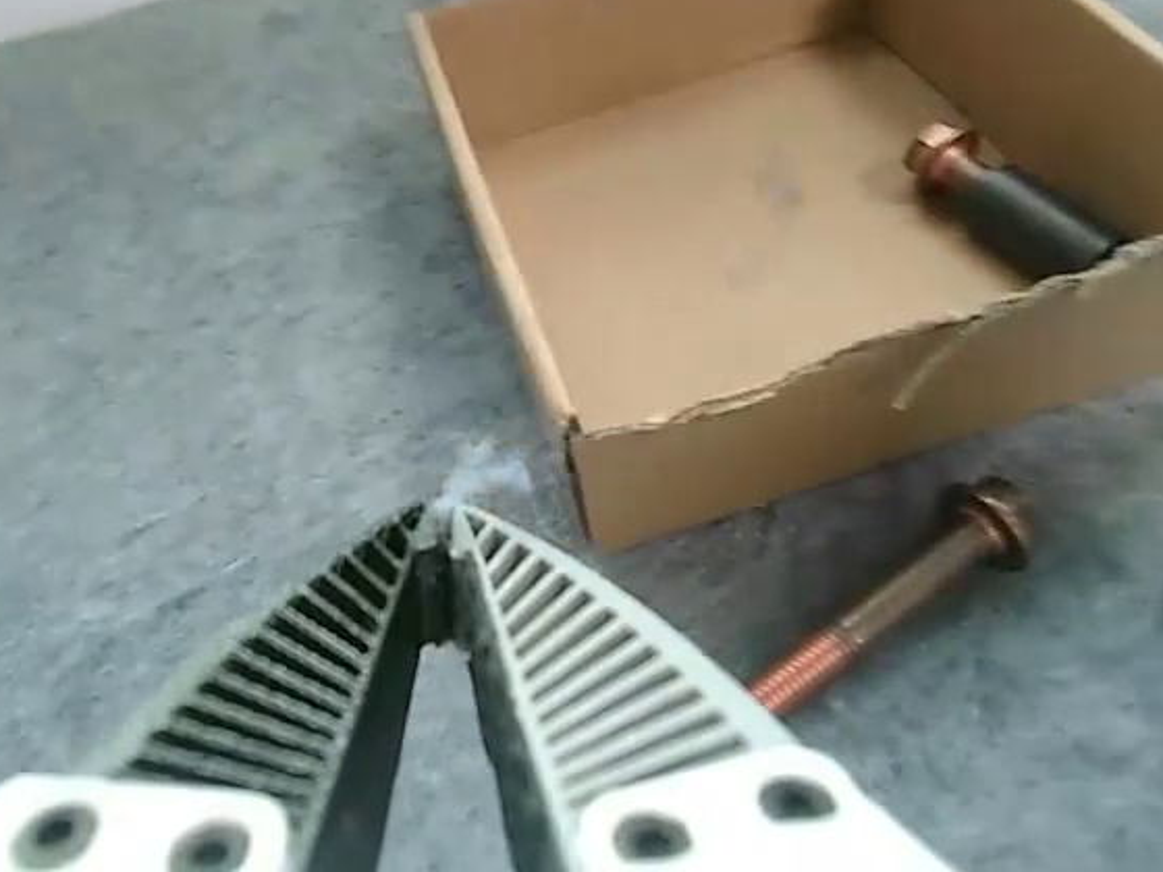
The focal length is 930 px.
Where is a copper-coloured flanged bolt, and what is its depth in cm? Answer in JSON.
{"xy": [943, 150], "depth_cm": 24.4}
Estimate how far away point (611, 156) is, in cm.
29.2
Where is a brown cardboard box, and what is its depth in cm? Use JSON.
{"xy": [680, 119], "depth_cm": 29.8}
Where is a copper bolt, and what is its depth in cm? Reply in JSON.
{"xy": [985, 530], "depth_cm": 18.6}
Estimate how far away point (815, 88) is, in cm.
29.4
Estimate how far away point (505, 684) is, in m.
0.096
